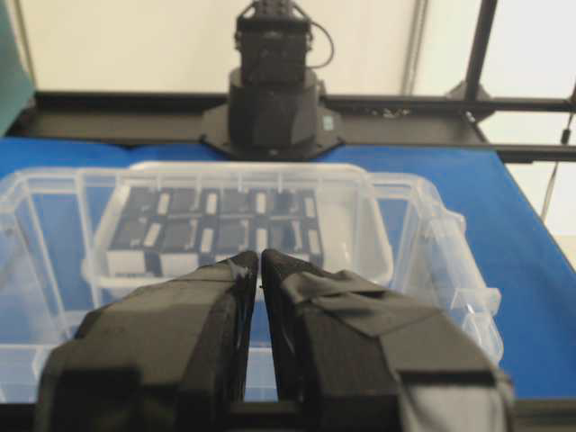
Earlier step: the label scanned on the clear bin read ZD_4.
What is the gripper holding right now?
The gripper isn't holding anything that can be seen.
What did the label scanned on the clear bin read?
The label scanned on the clear bin read ZD_4.
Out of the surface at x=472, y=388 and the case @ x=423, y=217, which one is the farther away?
case @ x=423, y=217
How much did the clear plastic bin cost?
Can't tell from the photo.
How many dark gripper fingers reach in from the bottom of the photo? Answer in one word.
Two
